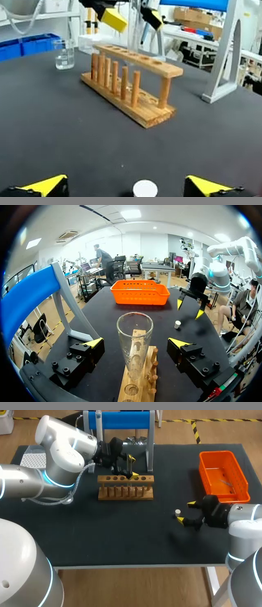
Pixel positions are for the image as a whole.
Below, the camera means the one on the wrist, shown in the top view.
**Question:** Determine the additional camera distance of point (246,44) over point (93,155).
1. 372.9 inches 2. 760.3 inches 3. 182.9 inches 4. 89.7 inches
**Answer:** 3. 182.9 inches

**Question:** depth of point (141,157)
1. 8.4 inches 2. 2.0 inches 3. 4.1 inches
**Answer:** 1. 8.4 inches

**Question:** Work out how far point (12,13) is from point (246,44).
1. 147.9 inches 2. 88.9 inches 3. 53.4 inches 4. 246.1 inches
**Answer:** 4. 246.1 inches

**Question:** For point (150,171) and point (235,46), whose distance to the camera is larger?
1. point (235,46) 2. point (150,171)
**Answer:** 1. point (235,46)

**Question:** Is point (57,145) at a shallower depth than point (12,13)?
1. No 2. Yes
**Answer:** 2. Yes

